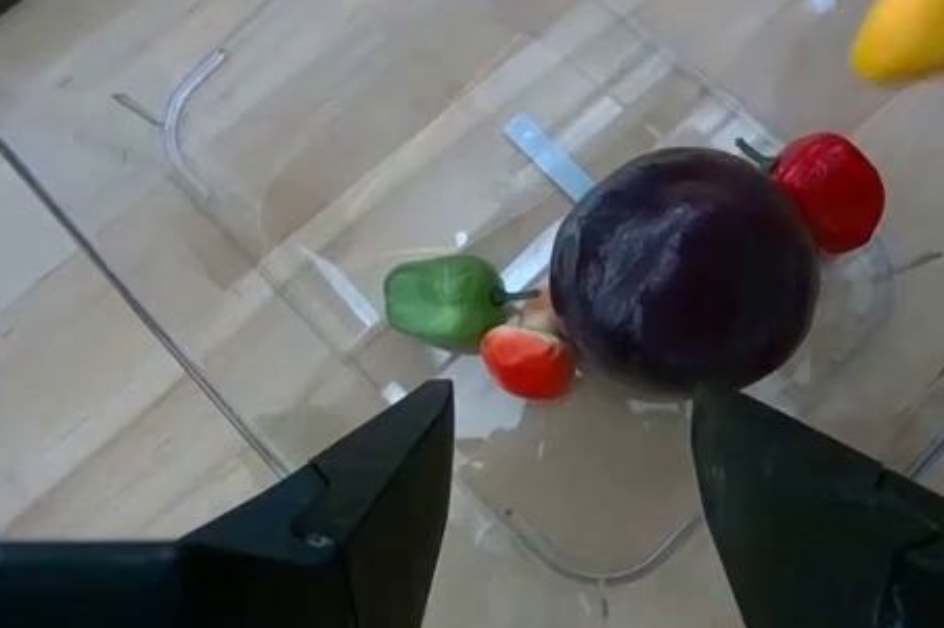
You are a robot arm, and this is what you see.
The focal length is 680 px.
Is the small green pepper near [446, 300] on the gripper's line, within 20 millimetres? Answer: no
